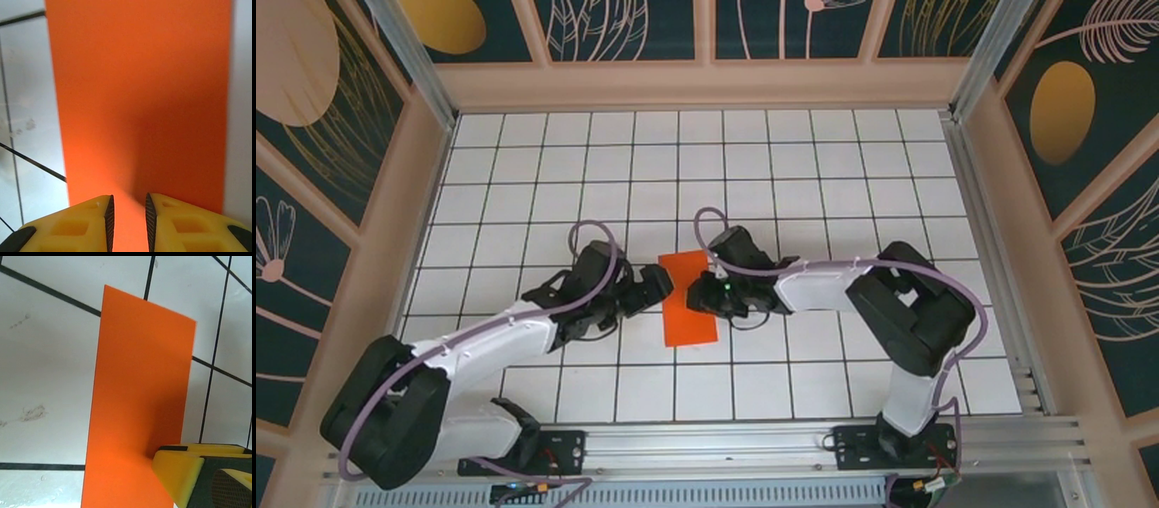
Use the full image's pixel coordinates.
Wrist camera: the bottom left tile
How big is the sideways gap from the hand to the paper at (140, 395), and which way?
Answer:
2.9 centimeters right
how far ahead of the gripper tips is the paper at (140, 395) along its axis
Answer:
8.6 centimeters
